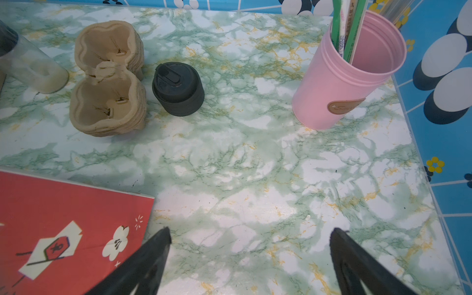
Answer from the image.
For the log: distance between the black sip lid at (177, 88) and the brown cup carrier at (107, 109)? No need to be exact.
0.14 m
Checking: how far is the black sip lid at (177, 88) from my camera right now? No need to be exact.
0.30 m
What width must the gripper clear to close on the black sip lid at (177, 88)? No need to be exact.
0.09 m
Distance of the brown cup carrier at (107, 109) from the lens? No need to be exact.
0.31 m
